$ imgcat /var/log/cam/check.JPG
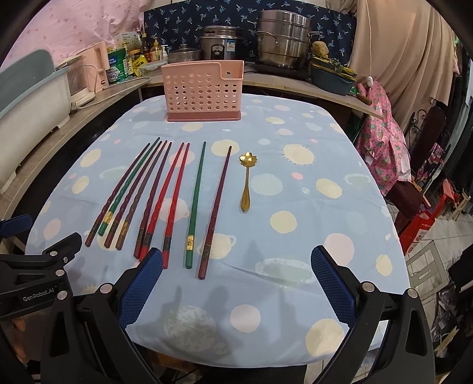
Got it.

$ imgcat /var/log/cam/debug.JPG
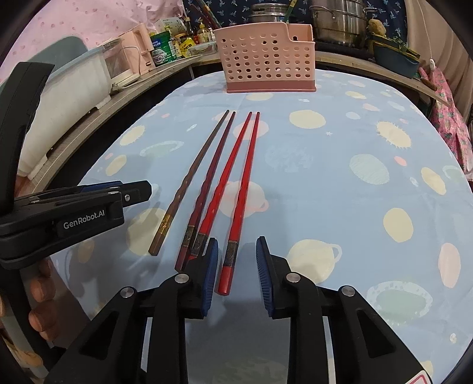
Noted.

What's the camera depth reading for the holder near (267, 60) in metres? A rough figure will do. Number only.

0.26

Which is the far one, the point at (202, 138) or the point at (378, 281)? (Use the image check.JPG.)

point at (202, 138)

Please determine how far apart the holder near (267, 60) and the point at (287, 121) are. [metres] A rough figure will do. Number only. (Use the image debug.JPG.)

0.15

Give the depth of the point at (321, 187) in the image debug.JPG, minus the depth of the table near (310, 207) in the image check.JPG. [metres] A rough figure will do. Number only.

-0.09

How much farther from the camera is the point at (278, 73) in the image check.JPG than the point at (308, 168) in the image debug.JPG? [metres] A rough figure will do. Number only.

0.55

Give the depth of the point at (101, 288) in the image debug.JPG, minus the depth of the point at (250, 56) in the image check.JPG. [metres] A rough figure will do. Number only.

-0.85

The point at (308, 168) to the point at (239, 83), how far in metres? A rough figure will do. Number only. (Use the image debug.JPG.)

0.26

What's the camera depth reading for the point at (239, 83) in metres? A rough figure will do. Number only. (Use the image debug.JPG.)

0.32

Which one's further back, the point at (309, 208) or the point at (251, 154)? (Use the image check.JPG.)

point at (251, 154)

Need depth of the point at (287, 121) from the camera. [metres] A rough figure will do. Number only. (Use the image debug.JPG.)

0.23

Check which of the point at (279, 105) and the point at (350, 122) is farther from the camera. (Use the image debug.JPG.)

point at (279, 105)

